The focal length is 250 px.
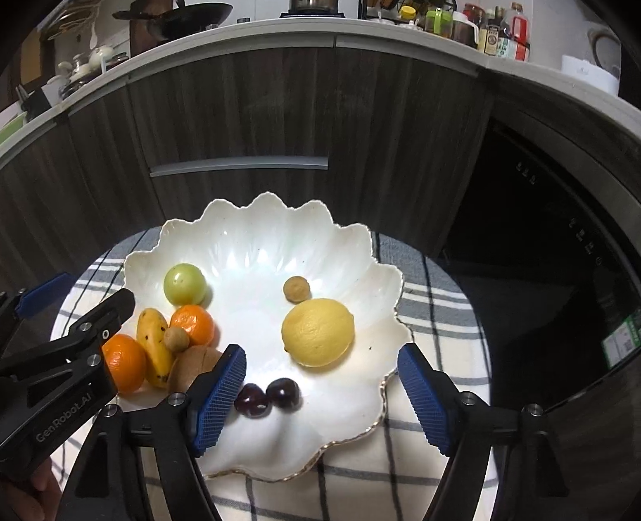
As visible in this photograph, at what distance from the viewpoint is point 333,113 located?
0.561m

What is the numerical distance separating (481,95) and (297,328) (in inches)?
27.62

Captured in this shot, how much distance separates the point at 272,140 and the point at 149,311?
0.568 meters

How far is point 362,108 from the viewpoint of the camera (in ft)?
1.784

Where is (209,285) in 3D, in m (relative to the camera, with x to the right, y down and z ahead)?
(-0.129, 0.028, 0.276)

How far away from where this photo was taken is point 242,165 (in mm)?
673

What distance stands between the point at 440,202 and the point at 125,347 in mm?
813

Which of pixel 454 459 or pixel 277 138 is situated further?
pixel 277 138

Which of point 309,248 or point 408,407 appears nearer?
point 408,407

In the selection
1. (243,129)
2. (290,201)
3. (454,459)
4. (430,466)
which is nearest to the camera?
(454,459)

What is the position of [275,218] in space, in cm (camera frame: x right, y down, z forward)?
(-5.2, -4.9, 29.0)

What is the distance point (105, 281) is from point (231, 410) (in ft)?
0.931

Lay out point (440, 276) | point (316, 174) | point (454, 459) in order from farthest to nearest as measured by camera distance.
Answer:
point (316, 174)
point (440, 276)
point (454, 459)

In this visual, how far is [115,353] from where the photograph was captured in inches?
5.30

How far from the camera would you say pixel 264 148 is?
64.1cm

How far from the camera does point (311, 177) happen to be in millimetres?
700

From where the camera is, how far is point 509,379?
0.390 metres

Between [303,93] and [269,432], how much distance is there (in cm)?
65.6

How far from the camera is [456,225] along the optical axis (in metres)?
0.707

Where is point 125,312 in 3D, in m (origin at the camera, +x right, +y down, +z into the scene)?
(-0.116, 0.028, 0.116)

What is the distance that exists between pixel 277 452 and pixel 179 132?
78.0 cm

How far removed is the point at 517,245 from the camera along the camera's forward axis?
0.412 metres

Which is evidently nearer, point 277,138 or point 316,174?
point 277,138
